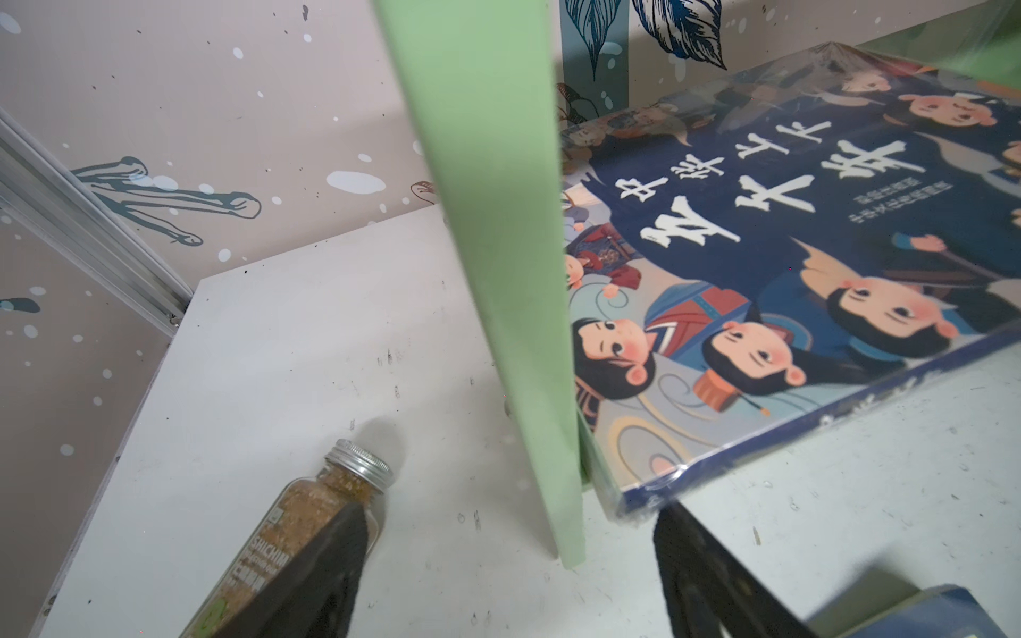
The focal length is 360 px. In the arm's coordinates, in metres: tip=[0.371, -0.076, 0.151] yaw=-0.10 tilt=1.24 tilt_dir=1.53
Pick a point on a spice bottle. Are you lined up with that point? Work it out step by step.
Spice bottle: at (331, 497)
Going straight down, the gripper lands at: (549, 603)
Error right in the picture: about -0.115 m
Error up in the picture: about 0.043 m
Picture right, in the arm's axes = (cos(yaw), sin(yaw)) = (cos(-0.10), sin(-0.10)) = (0.995, -0.100)
Picture up, in the arm's axes = (-sin(yaw), cos(yaw)) = (0.100, 0.995)
Move = error right * picture right + error up * picture up = -0.115 * (0.995, -0.100) + 0.043 * (0.100, 0.995) = (-0.110, 0.054) m
New position = tip + move = (0.371, -0.076) + (-0.110, 0.054) = (0.261, -0.022) m
Length of the move = sqrt((-0.110)^2 + 0.054^2) = 0.123 m
Lined up (within 0.02 m)? 0.123 >= 0.02, so no
